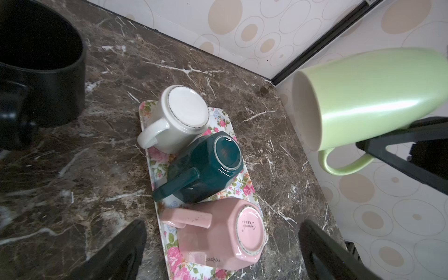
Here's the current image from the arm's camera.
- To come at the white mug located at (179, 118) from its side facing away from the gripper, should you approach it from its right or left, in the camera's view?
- Left.
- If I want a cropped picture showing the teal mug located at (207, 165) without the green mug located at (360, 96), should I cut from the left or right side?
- Right.
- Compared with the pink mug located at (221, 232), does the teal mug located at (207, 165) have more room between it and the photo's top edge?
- No.
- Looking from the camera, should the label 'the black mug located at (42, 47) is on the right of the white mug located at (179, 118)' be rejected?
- Yes.
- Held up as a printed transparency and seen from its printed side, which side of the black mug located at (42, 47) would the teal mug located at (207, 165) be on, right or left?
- Right.
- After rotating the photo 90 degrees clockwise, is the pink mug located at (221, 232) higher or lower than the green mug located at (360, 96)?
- Higher.
